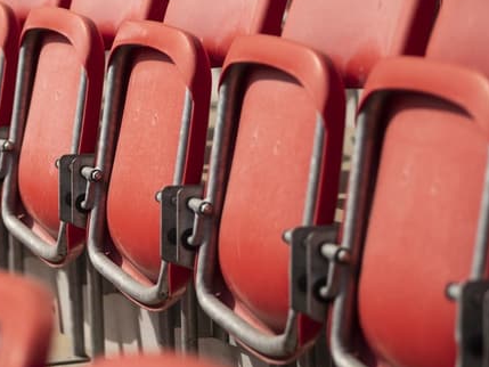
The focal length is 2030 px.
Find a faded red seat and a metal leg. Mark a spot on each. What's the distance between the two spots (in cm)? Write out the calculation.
Faded red seat: pixel (80, 63), depth ≈ 368.3 cm
Metal leg: pixel (95, 310), depth ≈ 374.1 cm
Gap in the image plane ≈ 45.6 cm
Depth gap = 374.1 - 368.3 = 5.8 cm
Straight-line distance = sqrt(gap in the image plane^2 + depth gap^2) = sqrt(45.6^2 + 5.8^2) = 46.0 cm
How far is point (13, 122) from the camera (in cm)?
383.0
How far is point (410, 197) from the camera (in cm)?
293.3
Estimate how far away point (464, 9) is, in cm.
307.4
